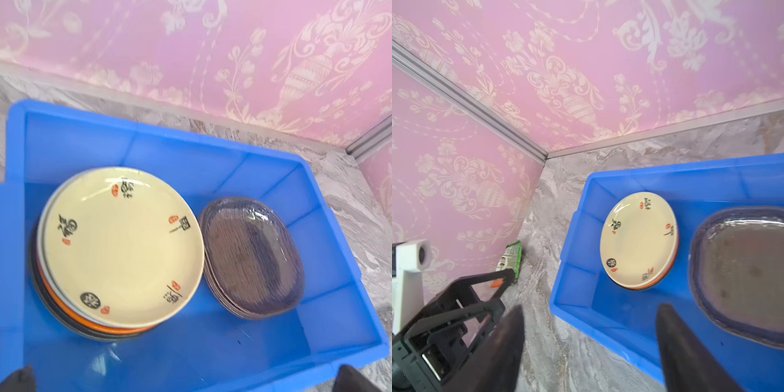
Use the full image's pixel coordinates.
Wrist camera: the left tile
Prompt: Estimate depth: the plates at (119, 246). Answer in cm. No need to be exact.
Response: 30 cm

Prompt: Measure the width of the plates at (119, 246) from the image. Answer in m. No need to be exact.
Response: 0.16 m

